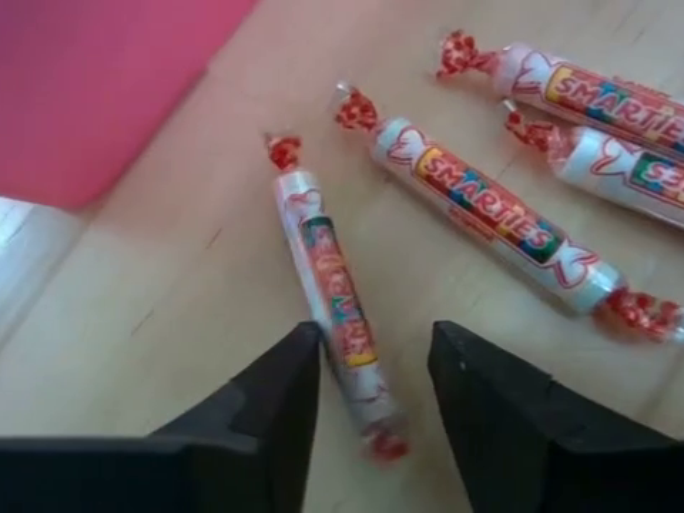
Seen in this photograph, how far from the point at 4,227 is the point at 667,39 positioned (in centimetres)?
19.0

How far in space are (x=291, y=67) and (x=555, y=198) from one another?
7.9 centimetres

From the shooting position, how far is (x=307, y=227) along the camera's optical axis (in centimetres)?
11.2

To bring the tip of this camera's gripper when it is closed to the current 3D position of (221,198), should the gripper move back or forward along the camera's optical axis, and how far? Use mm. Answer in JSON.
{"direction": "forward", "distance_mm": 18}

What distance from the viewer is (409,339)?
11.1 cm

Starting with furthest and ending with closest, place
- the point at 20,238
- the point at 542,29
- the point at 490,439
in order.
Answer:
the point at 20,238, the point at 542,29, the point at 490,439

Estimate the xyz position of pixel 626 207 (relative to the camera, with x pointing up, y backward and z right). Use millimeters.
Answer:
(11, -106, 65)

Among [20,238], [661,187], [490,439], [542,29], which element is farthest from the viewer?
[20,238]

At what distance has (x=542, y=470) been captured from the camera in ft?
0.199

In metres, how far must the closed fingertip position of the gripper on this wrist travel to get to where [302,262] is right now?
0.026

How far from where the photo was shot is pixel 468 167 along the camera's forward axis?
107 millimetres

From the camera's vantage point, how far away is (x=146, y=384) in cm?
12.2

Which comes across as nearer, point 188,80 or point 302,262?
point 302,262

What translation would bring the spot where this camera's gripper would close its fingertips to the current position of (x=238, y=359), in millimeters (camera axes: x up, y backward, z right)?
(-7, -9, -35)

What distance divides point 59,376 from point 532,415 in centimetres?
12.4

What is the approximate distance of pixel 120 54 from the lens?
0.110 metres

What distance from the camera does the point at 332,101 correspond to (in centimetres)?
12.6

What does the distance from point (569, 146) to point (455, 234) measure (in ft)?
0.104

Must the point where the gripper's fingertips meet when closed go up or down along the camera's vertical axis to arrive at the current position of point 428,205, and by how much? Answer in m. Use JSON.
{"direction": "up", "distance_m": 0.033}

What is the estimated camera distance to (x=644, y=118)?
0.326 ft

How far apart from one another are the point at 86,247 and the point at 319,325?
7.7 cm

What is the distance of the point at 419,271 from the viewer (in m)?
0.113

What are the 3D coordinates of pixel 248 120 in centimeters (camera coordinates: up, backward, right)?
(3.8, -13.0, -2.6)

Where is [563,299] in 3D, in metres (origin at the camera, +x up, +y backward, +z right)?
(-0.009, -0.101, 0.048)

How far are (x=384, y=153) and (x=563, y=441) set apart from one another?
2.99 inches

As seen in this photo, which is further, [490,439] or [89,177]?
[89,177]

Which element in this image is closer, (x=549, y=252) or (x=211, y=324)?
(x=549, y=252)
